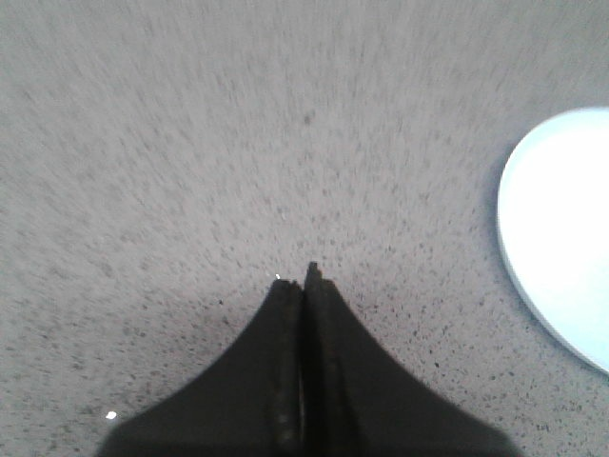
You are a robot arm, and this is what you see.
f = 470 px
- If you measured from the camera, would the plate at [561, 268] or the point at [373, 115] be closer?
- the plate at [561, 268]
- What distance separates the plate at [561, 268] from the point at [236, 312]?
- 19.5 cm
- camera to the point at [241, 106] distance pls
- 32.4 cm
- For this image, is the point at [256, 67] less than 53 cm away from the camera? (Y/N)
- Y
